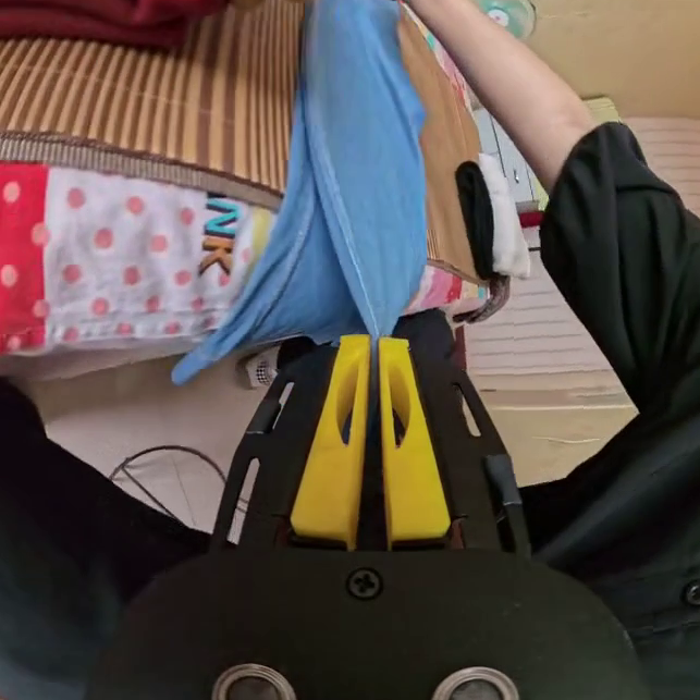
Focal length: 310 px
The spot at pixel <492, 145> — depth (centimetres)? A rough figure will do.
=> 200 centimetres.
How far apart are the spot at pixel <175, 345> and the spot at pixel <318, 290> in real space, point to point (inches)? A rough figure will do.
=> 6 inches.
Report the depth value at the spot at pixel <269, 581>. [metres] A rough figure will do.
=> 0.05 metres.
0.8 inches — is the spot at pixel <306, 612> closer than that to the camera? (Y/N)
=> N.
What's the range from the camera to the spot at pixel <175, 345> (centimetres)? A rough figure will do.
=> 24 centimetres.
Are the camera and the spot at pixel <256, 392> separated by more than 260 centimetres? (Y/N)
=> N.
